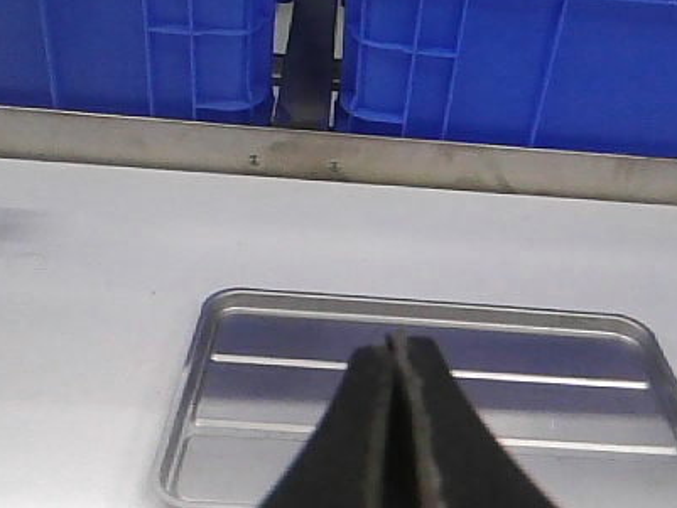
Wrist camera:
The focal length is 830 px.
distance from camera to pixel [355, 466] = 84 millimetres
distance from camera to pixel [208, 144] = 578 millimetres
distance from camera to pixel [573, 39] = 529 millimetres
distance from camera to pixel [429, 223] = 544 millimetres
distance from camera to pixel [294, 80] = 633 millimetres
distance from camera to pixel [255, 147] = 579 millimetres
